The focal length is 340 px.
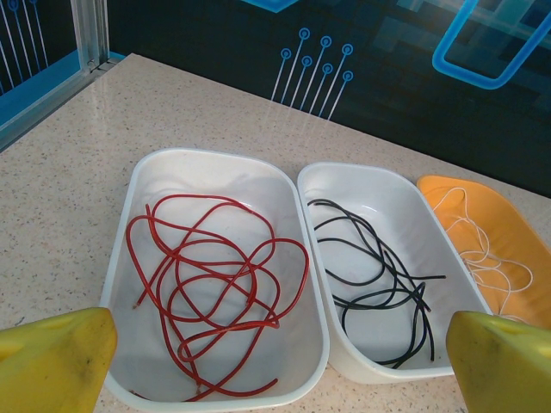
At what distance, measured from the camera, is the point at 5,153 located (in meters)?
0.363

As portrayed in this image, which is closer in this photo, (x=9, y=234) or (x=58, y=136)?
(x=9, y=234)

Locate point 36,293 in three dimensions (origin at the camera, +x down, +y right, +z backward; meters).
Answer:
(0.073, -0.199, -0.275)

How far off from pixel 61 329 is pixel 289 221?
281mm

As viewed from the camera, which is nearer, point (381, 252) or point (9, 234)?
point (9, 234)

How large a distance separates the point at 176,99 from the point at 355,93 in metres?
0.302

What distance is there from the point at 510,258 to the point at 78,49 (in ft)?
2.421

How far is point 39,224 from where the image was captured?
1.044ft

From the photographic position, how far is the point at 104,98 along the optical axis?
0.477 m

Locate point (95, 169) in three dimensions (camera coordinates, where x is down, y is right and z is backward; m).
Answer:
(-0.043, -0.208, -0.384)

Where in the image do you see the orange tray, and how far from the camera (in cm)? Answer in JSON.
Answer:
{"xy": [456, 202], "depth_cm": 49.5}

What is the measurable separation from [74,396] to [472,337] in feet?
0.317

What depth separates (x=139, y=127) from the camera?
0.455 m

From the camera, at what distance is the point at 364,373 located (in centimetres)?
26.1

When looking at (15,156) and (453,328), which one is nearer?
(453,328)

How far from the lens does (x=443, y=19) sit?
1.606ft

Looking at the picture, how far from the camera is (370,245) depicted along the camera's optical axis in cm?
41.5

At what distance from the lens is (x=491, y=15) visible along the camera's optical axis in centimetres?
47.9

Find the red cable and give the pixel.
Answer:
(219, 297)
